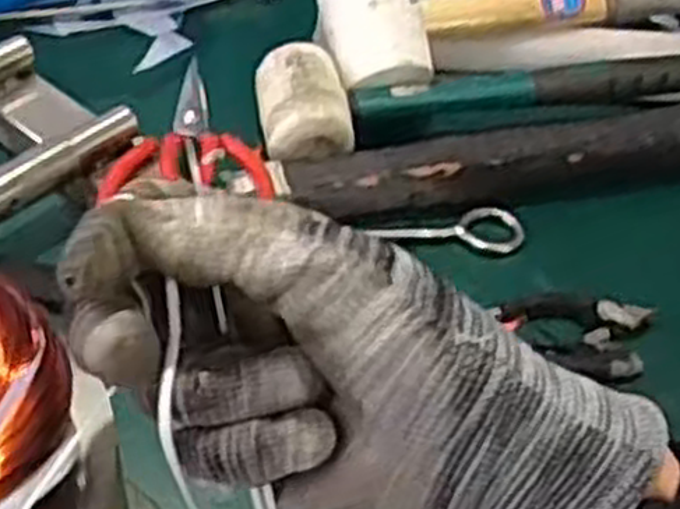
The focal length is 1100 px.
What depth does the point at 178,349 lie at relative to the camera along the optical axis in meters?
0.285

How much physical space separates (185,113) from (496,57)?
189mm

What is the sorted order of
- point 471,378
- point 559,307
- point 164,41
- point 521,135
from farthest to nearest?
point 164,41
point 521,135
point 559,307
point 471,378

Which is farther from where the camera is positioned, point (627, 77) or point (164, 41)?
point (164, 41)

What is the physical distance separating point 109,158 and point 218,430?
12.74 inches

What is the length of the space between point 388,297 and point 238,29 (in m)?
0.503

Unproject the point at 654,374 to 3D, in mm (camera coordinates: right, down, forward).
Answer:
(148, 58, 540)

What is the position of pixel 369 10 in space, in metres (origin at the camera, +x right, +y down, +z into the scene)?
(0.014, -0.131, 0.619)

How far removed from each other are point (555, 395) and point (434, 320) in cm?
3.6

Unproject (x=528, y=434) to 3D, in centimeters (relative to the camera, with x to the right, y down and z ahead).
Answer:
(4.5, 4.4, 27.0)

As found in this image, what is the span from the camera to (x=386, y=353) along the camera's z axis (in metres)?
0.259

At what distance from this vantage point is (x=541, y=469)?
0.888 feet

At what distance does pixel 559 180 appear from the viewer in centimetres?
58.9

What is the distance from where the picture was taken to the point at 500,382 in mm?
265

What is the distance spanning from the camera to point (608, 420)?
0.899ft

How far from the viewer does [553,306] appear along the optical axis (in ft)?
1.776

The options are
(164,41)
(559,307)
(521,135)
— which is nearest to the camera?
(559,307)

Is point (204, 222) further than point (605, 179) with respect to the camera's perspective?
No

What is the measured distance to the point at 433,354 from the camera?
0.260m

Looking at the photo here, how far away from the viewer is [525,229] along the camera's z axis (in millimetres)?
588

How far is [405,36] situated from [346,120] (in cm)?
6.7

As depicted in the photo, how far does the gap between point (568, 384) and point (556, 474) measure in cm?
2.3
